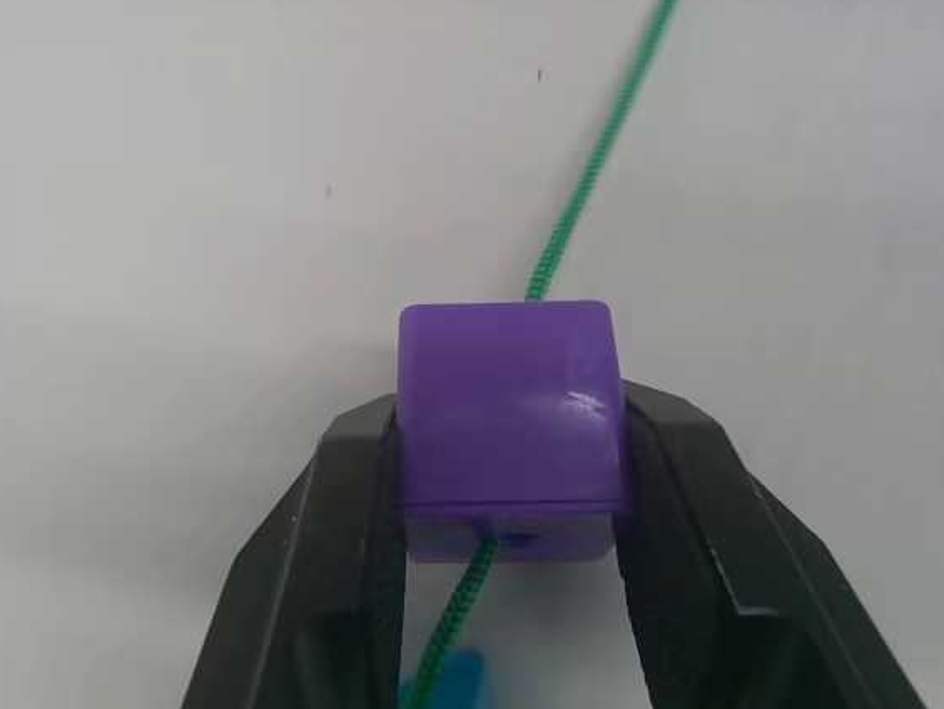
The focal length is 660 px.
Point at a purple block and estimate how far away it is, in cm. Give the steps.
Location: (508, 427)
Opposite edges: (402, 434), (622, 429)
Size in the image = sqrt((622 - 402)^2 + (434 - 429)^2) = 220 px
Physical size: about 2.7 cm
Distance from the camera = focal length * physical size / size in the image = 660 * 2.7 / 220 = 8.1 cm
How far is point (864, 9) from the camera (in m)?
0.131
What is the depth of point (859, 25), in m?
0.130
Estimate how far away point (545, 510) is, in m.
0.078
